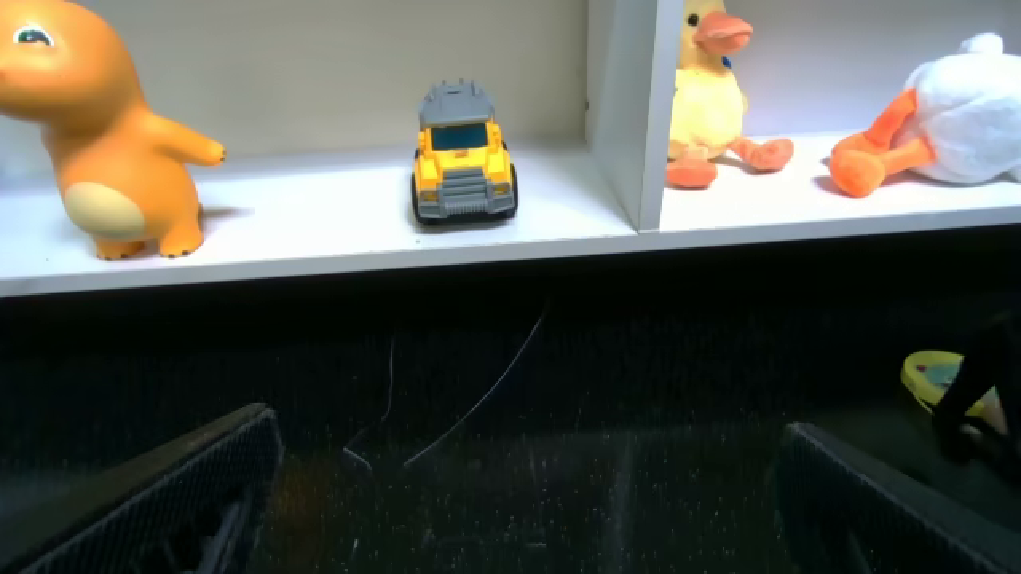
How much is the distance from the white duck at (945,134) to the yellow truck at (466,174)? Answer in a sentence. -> Measured point to point, the white duck at (945,134) and the yellow truck at (466,174) are 28.1 cm apart.
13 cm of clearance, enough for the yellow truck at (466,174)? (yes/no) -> yes
